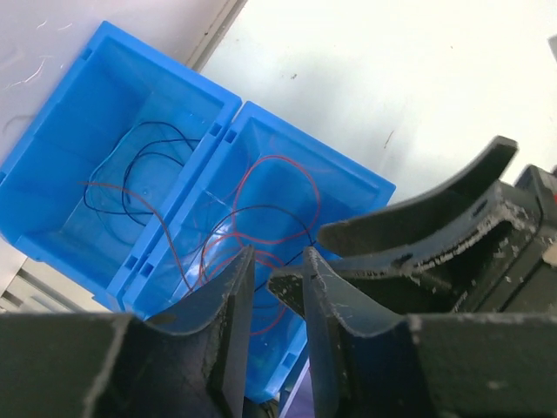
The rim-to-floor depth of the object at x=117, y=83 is 4 inches.
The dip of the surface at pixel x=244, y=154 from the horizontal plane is 89°.
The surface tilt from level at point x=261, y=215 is 0°.
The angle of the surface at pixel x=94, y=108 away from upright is 1°.
